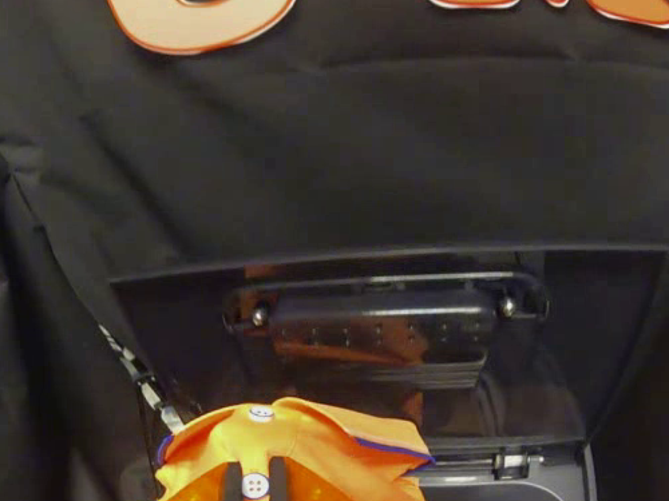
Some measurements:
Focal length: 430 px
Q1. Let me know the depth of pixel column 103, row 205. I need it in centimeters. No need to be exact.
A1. Close to 65 cm.

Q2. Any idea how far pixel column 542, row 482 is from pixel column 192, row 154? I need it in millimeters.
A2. Just about 658 mm.

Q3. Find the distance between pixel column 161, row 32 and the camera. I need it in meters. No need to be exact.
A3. 0.50 m from the camera.

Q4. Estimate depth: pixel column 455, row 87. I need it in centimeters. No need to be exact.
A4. Maybe 51 cm.

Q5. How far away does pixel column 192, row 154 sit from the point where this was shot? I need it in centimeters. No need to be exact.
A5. Estimated at 62 cm.

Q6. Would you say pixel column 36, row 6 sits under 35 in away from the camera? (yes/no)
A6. Yes

